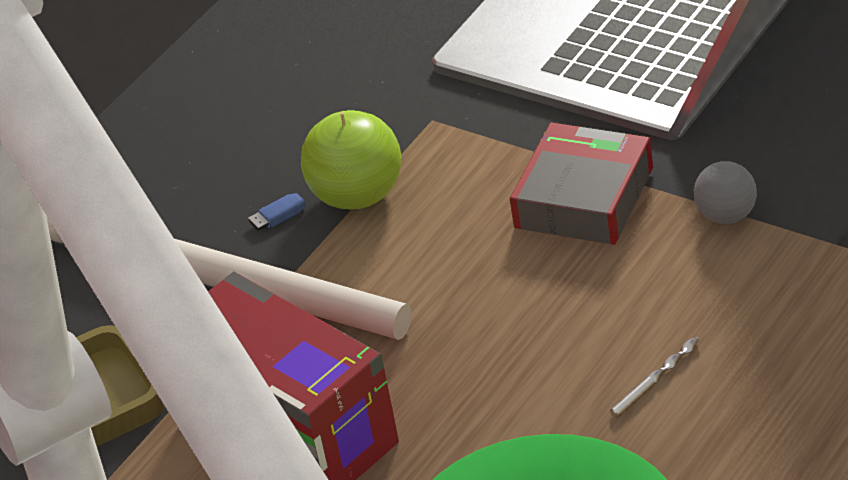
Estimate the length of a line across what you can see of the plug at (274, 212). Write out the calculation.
Physical span ~ 4.1 cm
Opposite edges: (252, 225), (302, 198)
Span in pixels = sqrt((302 - 252)**2 + (225 - 198)**2) = 57 px
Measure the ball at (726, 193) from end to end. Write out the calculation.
Physical span ~ 4.2 cm
Opposite edges: (703, 170), (747, 214)
Span in pixels = sqrt((747 - 703)**2 + (214 - 170)**2) = 62 px
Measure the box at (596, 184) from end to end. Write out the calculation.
Physical span ~ 8.2 cm
Opposite edges: (523, 173), (640, 192)
Span in pixels = sqrt((640 - 523)**2 + (192 - 173)**2) = 119 px
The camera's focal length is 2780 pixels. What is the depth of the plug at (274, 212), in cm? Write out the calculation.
Distance = focal length * physical span / span in pixels = 2780 * 4.1 / 57 = 200.0 cm
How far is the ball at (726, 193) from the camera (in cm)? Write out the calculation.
Distance = focal length * physical span / span in pixels = 2780 * 4.2 / 62 = 188.3 cm
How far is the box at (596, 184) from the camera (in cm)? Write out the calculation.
Distance = focal length * physical span / span in pixels = 2780 * 8.2 / 119 = 191.6 cm
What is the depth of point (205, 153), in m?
2.05
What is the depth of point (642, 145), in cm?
193.8
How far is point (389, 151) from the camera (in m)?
1.94
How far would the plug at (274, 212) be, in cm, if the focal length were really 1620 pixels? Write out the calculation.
Distance = focal length * physical span / span in pixels = 1620 * 4.1 / 57 = 116.5 cm
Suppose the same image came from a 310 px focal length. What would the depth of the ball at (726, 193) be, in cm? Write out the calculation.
Distance = focal length * physical span / span in pixels = 310 * 4.2 / 62 = 21.0 cm
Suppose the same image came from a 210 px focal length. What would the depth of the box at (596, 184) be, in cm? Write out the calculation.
Distance = focal length * physical span / span in pixels = 210 * 8.2 / 119 = 14.5 cm
